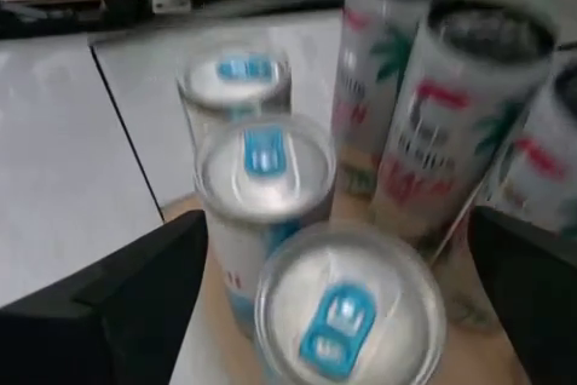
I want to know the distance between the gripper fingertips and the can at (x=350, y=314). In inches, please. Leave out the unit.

0.9

